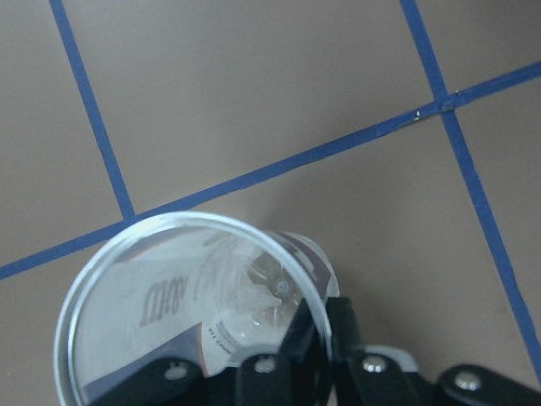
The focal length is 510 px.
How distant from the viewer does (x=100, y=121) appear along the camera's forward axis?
15.21 inches

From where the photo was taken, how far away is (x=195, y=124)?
1.230 feet

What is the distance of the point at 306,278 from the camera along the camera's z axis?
15.2cm

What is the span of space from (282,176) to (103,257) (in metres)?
0.196

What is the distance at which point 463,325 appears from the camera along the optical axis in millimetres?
344

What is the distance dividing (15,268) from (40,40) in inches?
6.96

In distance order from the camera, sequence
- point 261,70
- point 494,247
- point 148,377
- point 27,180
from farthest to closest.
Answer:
1. point 27,180
2. point 261,70
3. point 494,247
4. point 148,377

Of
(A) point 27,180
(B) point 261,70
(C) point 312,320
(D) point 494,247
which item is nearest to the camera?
(C) point 312,320

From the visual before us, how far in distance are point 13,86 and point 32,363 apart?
0.214 meters

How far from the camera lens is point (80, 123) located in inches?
15.30

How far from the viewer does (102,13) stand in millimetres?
387

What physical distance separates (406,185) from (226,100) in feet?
0.470

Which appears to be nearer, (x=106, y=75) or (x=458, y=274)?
(x=458, y=274)

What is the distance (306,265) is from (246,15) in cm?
24.8

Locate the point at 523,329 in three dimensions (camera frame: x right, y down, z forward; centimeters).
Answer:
(17.2, 8.6, 33.8)

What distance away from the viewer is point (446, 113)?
0.347 m

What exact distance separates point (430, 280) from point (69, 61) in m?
0.313

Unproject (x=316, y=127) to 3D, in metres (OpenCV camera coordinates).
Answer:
(0.033, -0.054, 0.361)

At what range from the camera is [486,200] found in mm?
343

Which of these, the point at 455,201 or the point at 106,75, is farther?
the point at 106,75

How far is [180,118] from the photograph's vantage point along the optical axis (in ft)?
1.236

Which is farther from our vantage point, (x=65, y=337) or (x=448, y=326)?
(x=448, y=326)

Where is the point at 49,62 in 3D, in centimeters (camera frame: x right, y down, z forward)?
(-17.0, -10.8, 39.3)
